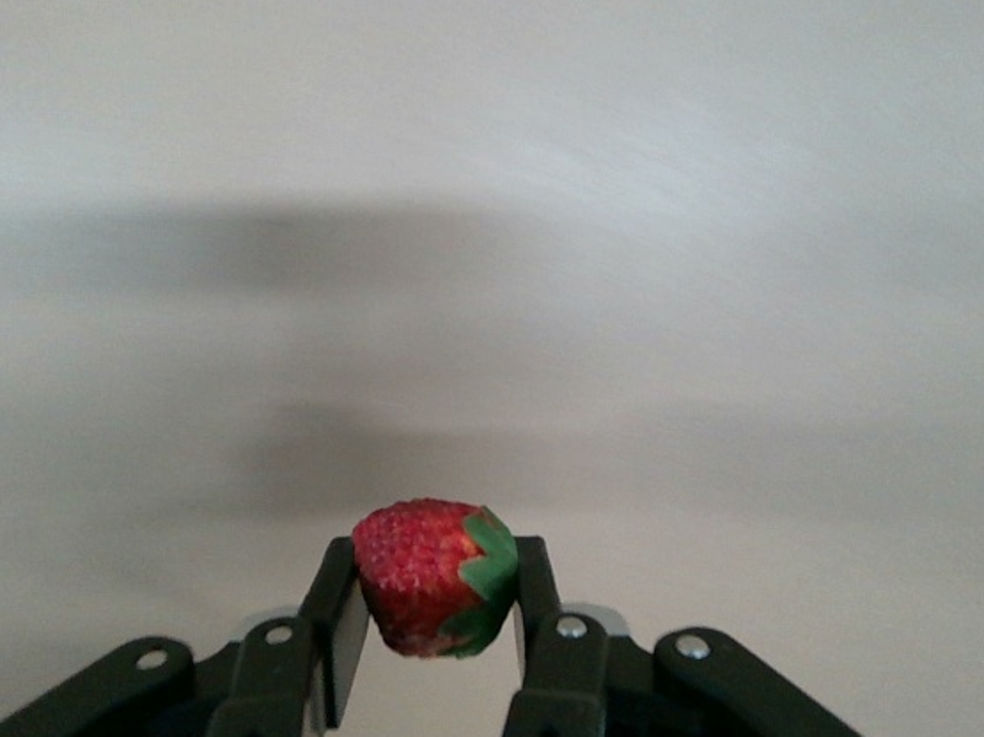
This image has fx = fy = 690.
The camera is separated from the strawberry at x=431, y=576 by 13.5 cm.
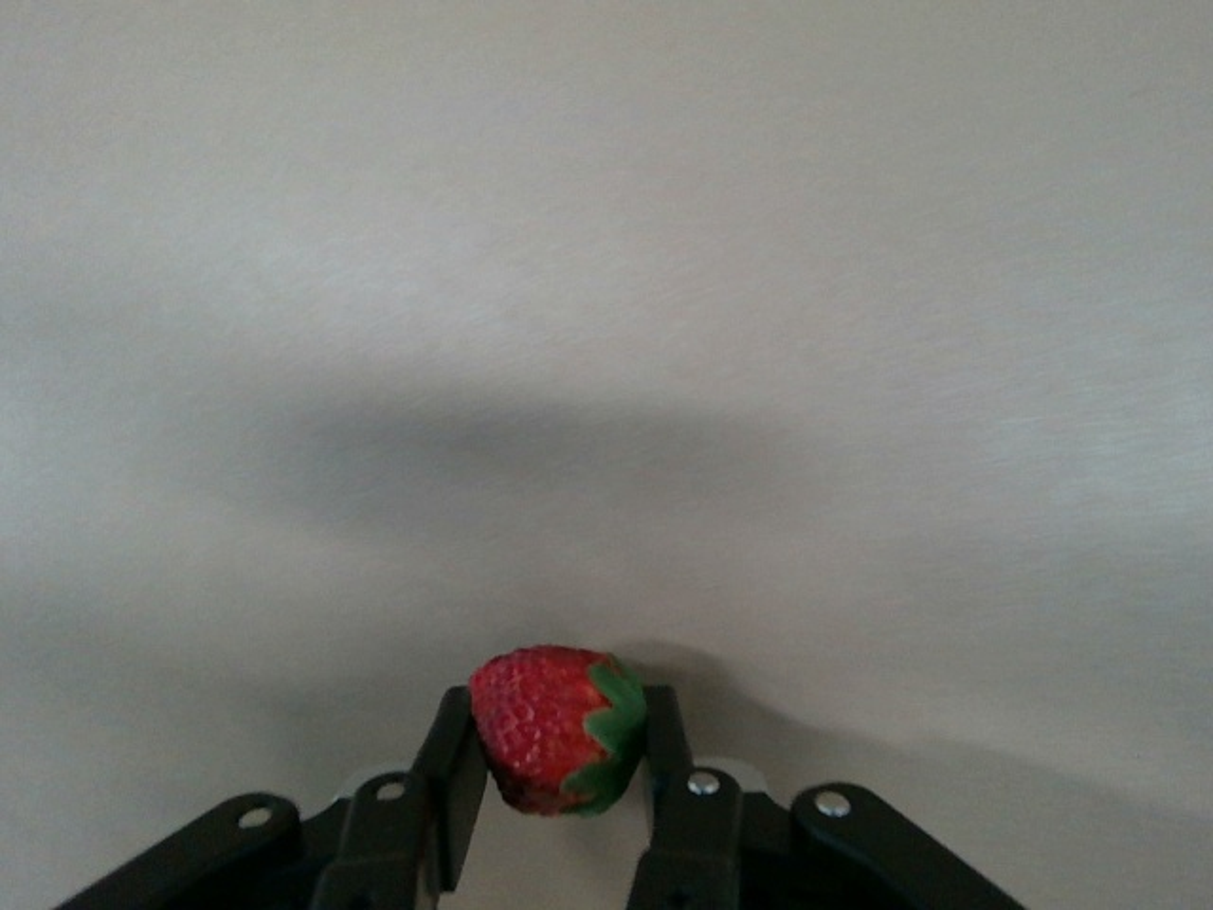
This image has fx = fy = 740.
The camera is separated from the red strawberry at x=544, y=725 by 13.5 cm.
